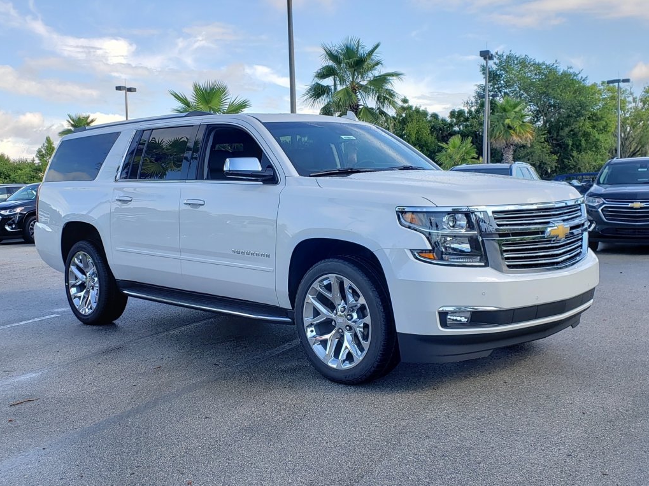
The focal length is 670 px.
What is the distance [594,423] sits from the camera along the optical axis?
373cm

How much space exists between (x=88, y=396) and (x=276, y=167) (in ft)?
6.85

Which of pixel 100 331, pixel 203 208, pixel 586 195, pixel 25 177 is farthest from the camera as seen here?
pixel 25 177

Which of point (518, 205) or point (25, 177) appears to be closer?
point (518, 205)

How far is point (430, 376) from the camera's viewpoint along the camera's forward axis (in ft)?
15.5

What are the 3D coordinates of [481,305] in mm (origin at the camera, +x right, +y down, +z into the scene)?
(933, 374, 4000)

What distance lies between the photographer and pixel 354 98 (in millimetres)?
22599

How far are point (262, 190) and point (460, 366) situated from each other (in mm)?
1961

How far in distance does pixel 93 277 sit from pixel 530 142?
39.1 m

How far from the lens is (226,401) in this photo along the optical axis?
4.32 metres

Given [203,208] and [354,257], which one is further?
[203,208]

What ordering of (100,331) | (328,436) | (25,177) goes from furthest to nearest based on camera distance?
(25,177) > (100,331) > (328,436)

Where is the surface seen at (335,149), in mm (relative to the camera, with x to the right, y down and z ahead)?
(88, -762, 5450)

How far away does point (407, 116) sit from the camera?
167 feet

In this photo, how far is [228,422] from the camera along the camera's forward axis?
156 inches

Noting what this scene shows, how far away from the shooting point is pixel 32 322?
280 inches

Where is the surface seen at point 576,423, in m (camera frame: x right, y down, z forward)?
(1.40, 1.01, 3.74)

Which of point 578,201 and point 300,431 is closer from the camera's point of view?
point 300,431

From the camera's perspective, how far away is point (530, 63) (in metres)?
55.3

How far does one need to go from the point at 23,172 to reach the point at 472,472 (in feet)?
239

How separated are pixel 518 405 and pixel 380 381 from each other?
0.97 m

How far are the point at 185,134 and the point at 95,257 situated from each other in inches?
66.9

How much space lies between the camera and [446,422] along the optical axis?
3.84 metres
